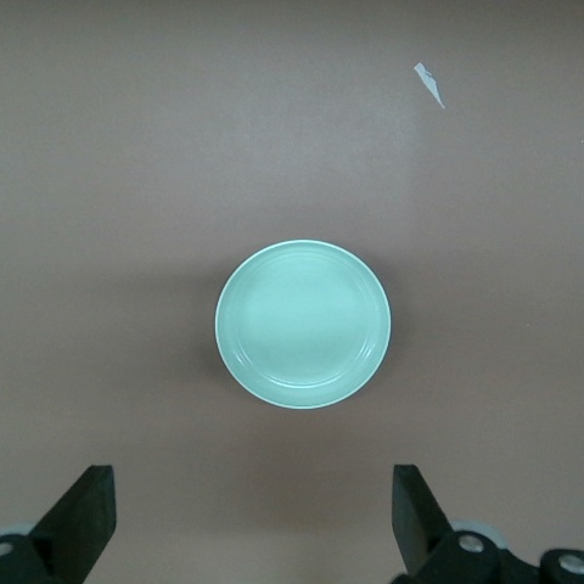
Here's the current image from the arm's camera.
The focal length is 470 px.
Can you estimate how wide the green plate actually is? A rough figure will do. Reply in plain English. The width across the green plate works out to 8 inches.
